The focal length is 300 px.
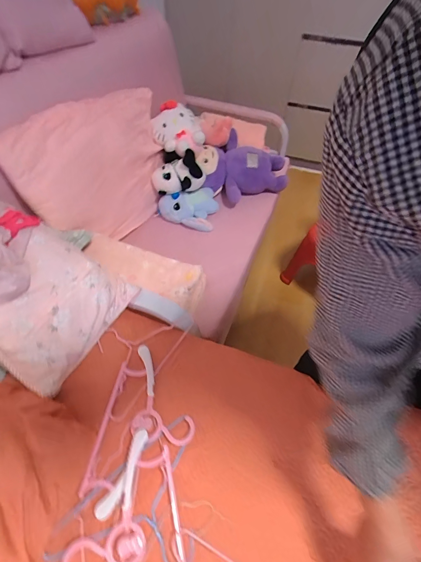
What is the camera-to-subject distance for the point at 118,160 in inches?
41.29

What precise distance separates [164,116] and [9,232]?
77.0cm

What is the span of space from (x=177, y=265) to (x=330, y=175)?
2.586ft

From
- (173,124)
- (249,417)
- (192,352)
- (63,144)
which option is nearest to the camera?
(249,417)

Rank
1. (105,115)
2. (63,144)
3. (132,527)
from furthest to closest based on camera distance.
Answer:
(105,115) > (63,144) > (132,527)

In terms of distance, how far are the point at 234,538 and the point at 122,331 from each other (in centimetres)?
45.0

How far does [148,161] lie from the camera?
117.8 centimetres

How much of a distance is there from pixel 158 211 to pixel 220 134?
40.7 cm

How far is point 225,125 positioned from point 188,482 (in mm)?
1224

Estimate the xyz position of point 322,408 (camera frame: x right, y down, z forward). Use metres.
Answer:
(0.226, 0.256, 0.599)

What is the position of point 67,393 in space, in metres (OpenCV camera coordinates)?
(-0.289, 0.226, 0.599)

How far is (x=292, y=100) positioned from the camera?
5.682 feet

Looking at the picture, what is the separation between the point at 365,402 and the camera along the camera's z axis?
34.1cm

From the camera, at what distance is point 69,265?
71.2 centimetres

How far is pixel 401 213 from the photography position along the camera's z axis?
0.535ft

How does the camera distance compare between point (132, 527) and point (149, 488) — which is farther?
point (149, 488)

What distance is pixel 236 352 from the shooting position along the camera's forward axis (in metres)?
0.749

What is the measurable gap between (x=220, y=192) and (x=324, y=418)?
97.6 centimetres

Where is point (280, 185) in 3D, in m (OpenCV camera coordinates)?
(0.311, -0.421, 1.314)

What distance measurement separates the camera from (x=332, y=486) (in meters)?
0.519

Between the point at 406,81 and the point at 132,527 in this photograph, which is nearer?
the point at 406,81

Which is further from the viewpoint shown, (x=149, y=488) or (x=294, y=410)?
(x=294, y=410)

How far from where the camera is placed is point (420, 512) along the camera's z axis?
1.631 feet
